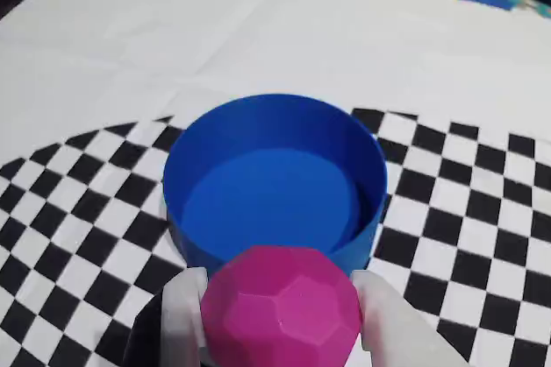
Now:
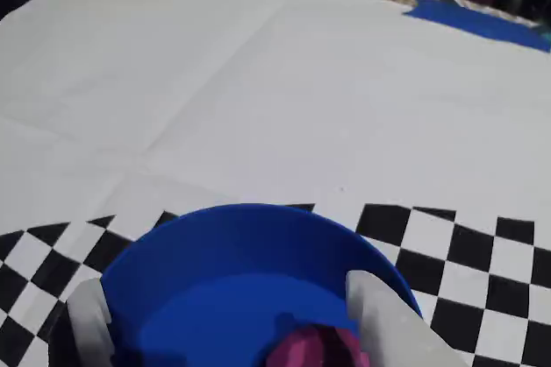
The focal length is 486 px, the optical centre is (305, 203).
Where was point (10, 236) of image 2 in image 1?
[90, 134]
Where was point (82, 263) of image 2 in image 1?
[151, 146]
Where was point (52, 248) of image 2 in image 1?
[125, 139]
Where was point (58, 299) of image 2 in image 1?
[131, 172]
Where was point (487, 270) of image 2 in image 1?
[439, 154]
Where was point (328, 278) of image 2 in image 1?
[326, 149]
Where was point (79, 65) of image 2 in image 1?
[132, 13]
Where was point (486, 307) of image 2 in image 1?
[437, 177]
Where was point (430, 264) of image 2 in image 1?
[397, 147]
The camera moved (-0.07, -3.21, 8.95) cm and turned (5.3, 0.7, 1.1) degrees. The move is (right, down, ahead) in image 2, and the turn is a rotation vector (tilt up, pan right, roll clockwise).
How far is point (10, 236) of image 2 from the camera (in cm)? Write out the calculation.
Match in image 1: (90, 134)
Lens distortion: too large to triangulate
Depth ≈ 19.3 cm
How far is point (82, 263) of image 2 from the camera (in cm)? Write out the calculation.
Match in image 1: (151, 146)
Lens distortion: too large to triangulate
Depth ≈ 18.5 cm
